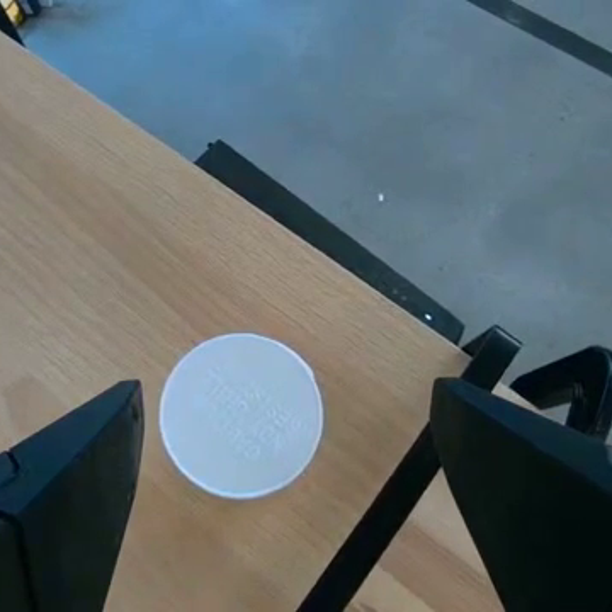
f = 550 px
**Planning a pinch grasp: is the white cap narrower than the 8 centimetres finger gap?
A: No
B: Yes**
B: Yes

